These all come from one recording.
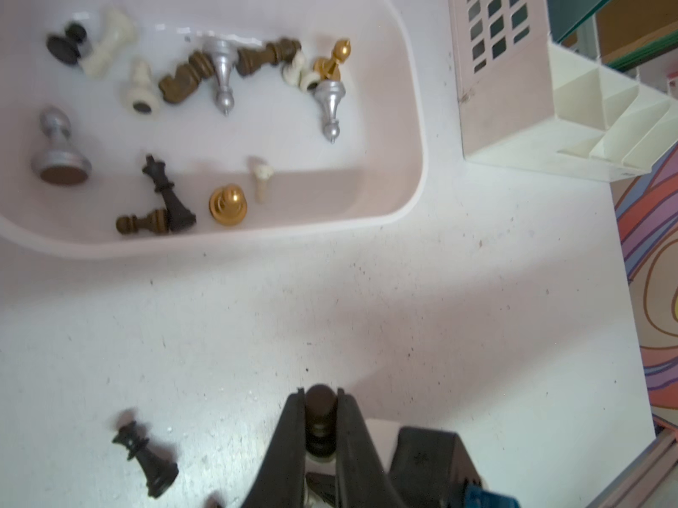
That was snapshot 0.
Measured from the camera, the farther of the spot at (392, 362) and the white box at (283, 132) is the spot at (392, 362).
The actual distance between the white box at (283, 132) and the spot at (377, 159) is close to 0.085 m.
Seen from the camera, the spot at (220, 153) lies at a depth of 0.200 m.
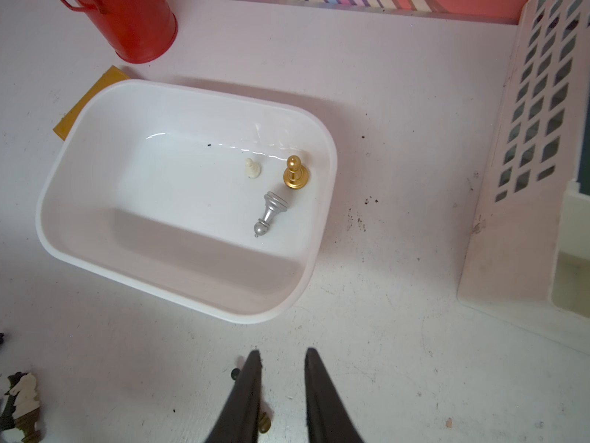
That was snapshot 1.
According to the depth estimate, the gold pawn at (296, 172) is 0.245 m from the camera.
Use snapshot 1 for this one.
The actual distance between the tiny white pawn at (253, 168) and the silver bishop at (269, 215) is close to 0.051 m.
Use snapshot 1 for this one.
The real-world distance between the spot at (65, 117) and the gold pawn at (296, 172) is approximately 0.301 m.
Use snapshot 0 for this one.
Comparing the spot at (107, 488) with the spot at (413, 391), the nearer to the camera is the spot at (107, 488).
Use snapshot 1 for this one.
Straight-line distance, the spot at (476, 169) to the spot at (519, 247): 0.109 m.
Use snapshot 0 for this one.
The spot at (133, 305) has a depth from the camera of 0.170 m.
